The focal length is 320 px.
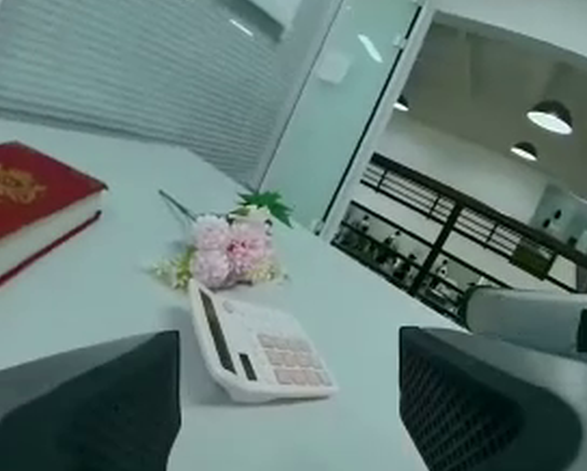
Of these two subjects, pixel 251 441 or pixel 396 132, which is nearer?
pixel 251 441

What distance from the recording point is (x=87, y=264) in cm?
33.8

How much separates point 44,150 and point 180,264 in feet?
1.373

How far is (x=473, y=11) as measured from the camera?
1.860 metres

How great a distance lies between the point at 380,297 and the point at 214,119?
2.736 feet

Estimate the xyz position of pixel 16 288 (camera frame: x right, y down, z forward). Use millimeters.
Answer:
(-257, 59, 255)

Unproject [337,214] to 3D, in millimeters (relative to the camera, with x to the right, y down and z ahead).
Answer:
(338, -153, 2487)

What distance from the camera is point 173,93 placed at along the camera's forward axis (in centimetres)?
89.1

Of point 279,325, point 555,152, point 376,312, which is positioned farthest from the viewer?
point 555,152

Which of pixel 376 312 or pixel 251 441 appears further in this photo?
pixel 376 312

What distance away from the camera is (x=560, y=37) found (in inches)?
64.61

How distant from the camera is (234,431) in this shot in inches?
9.80

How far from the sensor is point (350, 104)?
1.958 meters

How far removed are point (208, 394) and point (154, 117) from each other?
85.6 cm

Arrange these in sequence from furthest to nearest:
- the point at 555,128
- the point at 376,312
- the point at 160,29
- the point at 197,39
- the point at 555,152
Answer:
the point at 555,152 > the point at 555,128 > the point at 197,39 > the point at 160,29 > the point at 376,312

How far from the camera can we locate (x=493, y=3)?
179.2 centimetres

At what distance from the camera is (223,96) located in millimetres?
1049

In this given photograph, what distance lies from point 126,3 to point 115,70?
174 mm

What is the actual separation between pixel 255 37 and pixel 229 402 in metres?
1.101

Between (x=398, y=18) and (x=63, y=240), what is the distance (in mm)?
2299

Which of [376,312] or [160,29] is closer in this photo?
[376,312]

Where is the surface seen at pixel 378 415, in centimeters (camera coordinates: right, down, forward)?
(8.7, 19.0, 32.5)

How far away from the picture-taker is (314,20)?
3.791 feet
